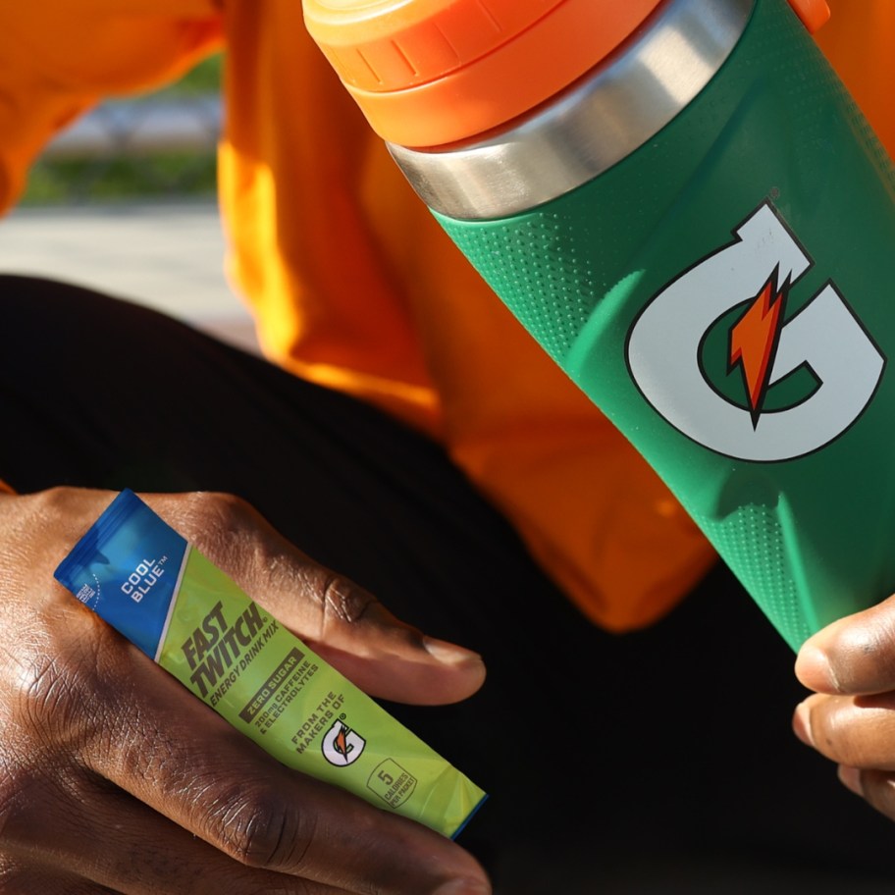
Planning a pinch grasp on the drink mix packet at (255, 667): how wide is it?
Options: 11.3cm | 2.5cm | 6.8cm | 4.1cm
2.5cm
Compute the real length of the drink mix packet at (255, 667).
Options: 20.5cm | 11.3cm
11.3cm
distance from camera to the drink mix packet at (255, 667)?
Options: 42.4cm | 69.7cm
42.4cm
